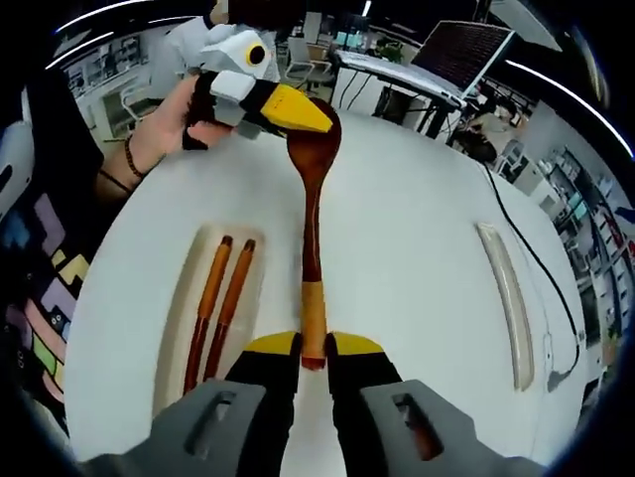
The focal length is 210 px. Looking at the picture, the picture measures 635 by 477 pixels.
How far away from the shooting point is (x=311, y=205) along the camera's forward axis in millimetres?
131

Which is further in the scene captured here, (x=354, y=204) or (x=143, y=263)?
(x=354, y=204)

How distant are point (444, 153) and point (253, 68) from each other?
38.4cm

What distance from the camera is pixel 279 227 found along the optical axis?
0.168m

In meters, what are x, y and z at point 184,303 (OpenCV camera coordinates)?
(-0.087, 0.043, 0.115)

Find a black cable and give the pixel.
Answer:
(521,238)

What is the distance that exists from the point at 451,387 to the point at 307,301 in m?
0.140

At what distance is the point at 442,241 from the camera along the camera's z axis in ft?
0.638

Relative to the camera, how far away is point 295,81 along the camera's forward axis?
6.132ft

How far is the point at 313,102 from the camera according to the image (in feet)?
0.404

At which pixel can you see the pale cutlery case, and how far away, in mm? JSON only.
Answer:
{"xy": [177, 298], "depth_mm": 108}

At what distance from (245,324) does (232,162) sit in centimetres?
17.1

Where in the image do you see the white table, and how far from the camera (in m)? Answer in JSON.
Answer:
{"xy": [417, 248], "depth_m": 0.181}

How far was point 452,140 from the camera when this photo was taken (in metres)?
1.694

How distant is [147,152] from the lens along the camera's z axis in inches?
6.34

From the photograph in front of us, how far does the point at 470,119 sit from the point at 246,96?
2641mm

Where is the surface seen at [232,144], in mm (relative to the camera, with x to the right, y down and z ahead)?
(-102, -117, 229)

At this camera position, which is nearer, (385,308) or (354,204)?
(385,308)

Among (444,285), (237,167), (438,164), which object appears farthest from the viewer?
(438,164)

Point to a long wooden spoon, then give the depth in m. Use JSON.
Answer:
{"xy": [311, 219], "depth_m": 0.130}

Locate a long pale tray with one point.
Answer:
[504,298]

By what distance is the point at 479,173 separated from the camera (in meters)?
0.353
